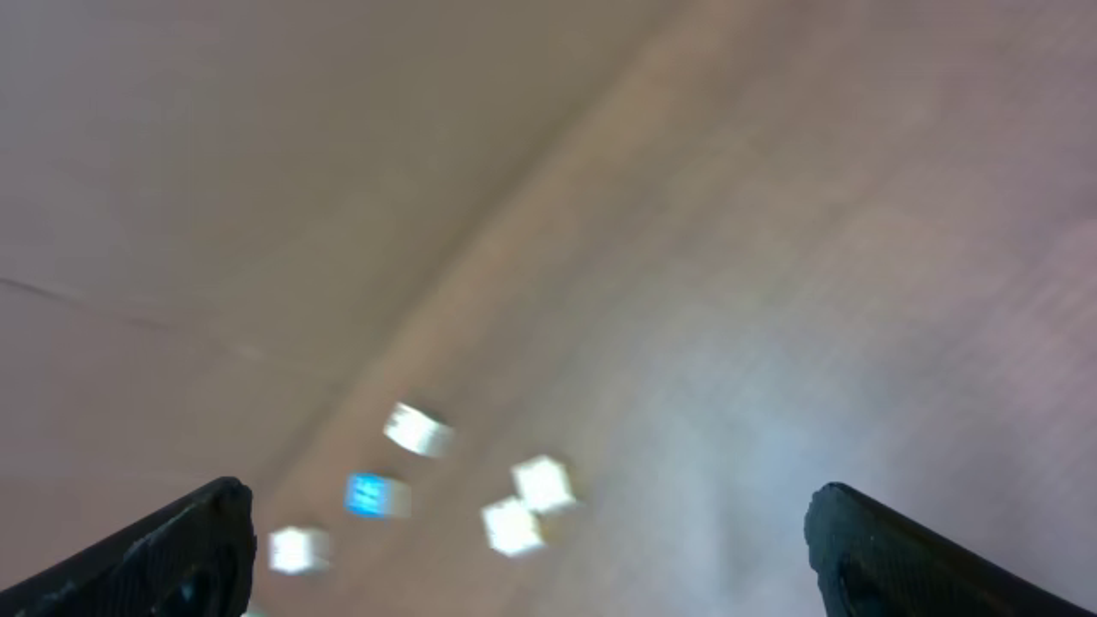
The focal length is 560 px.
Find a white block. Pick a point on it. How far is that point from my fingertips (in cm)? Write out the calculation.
Where the fingertips would meet: at (542, 510), depth ≈ 9.5 cm
White block: at (511, 523), depth ≈ 40.1 cm
Forward = object depth - fingertip depth = 40.1 - 9.5 = 30.6 cm
Right of the fingertips ≈ -2.3 cm
Down from the fingertips ≈ 12.2 cm
Total distance = sqrt(forward^2 + right^2 + down^2) = sqrt(30.6^2 + (-2.3)^2 + 12.2^2) = 33.0 cm
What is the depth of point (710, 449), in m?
0.383
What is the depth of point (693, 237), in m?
0.442
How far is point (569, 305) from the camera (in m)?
0.472
